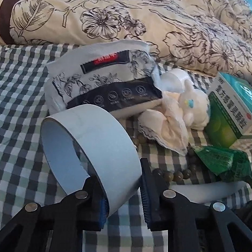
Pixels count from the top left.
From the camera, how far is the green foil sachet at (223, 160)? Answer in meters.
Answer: 0.146 m.
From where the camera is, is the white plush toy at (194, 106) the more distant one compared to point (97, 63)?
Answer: Yes.
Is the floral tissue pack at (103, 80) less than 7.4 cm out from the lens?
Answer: No.
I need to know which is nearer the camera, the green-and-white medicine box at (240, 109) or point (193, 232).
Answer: Point (193, 232).
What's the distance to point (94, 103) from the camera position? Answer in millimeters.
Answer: 168 mm.
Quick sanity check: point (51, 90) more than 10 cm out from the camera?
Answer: Yes.
